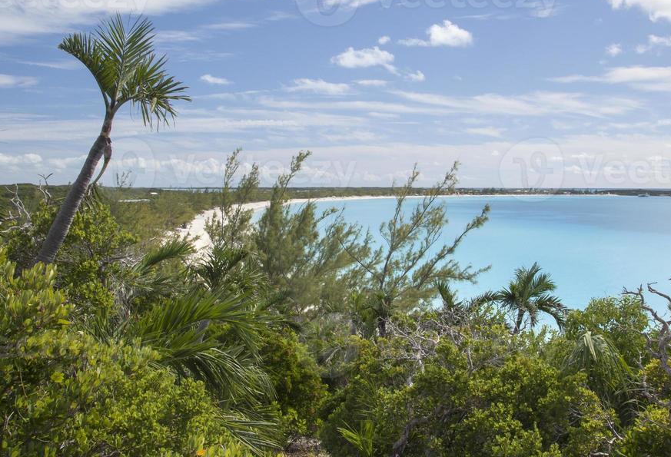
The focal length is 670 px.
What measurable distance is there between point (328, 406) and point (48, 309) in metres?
5.63

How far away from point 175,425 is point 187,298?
2.09m

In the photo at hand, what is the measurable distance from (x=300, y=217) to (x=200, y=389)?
41.2 ft

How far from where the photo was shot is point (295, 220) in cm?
1708

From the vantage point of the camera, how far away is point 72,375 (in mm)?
3488

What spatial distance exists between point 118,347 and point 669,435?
4.15 m

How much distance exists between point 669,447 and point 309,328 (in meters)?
9.48

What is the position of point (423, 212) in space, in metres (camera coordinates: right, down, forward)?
(2.28, -0.42, 17.08)

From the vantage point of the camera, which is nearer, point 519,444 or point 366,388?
point 519,444

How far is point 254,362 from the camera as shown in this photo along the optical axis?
841 centimetres

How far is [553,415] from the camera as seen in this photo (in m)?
5.56

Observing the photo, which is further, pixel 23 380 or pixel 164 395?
pixel 164 395

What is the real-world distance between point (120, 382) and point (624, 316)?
22.6 ft

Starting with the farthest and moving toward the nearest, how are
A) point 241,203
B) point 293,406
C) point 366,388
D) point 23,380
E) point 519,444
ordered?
point 241,203 > point 293,406 > point 366,388 > point 519,444 > point 23,380

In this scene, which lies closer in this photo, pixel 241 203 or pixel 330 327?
pixel 330 327

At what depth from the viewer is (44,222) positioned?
726 cm

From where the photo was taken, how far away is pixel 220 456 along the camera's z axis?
3235 millimetres

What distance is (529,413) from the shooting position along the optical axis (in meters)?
5.61

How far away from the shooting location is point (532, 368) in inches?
225

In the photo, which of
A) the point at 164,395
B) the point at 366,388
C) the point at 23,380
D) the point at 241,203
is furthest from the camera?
the point at 241,203

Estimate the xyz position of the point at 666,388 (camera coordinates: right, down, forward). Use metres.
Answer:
(3.07, 1.48, 6.12)

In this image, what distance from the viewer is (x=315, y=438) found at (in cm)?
1059

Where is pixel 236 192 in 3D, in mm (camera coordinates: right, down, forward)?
(-2666, -988, 18190)
